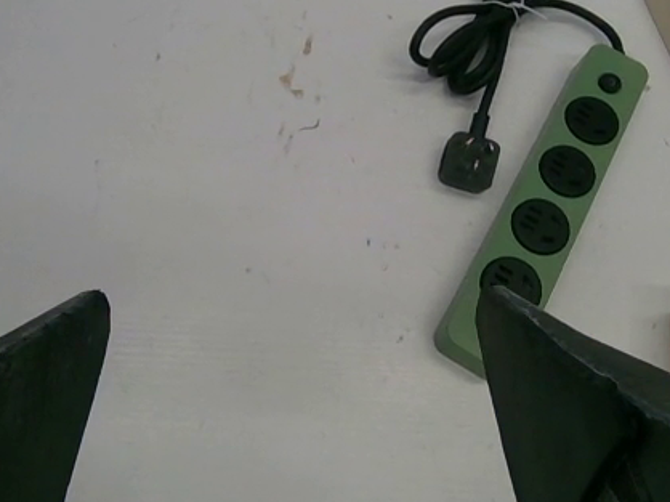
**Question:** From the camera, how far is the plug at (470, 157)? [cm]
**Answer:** 40.1 centimeters

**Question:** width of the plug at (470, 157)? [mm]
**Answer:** 35 millimeters

